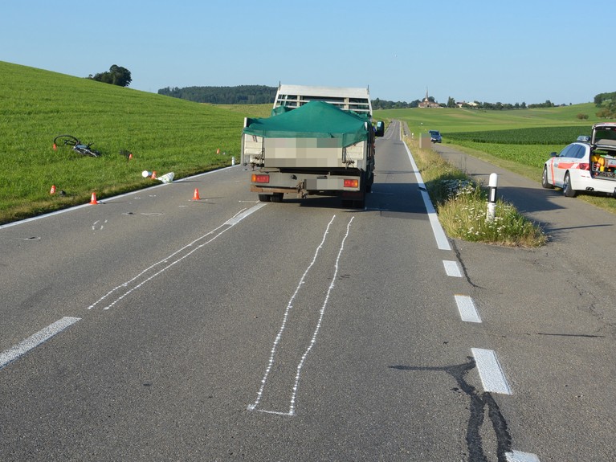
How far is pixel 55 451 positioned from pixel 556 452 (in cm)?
270

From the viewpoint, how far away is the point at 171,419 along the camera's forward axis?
4197 millimetres

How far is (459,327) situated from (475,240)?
16.5ft

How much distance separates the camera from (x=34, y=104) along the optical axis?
1655 inches

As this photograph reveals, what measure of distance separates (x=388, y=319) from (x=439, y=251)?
3860 mm

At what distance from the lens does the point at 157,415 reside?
167 inches

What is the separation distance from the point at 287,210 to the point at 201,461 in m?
10.4

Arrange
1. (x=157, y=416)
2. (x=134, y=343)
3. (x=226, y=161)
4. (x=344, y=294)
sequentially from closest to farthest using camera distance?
1. (x=157, y=416)
2. (x=134, y=343)
3. (x=344, y=294)
4. (x=226, y=161)

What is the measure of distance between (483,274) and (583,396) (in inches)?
154

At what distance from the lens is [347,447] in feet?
12.9

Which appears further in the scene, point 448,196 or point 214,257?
point 448,196

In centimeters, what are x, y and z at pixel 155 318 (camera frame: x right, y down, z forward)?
(-132, 76, 619)

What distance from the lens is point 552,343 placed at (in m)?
6.04

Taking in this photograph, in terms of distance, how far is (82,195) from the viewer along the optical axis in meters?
15.1

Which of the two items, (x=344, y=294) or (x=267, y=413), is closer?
(x=267, y=413)

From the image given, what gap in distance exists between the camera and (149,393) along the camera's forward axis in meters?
4.56

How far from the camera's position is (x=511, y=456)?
3918 millimetres

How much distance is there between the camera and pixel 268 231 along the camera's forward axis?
37.0 ft

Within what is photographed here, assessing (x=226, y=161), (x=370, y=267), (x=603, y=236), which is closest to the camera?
(x=370, y=267)

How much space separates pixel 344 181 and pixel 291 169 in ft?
3.70

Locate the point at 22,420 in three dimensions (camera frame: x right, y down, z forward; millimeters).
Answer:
(-1634, 1083, 4076)

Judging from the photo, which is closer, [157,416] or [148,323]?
[157,416]

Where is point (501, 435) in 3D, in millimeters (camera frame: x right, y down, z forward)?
(1125, 1186, 4184)
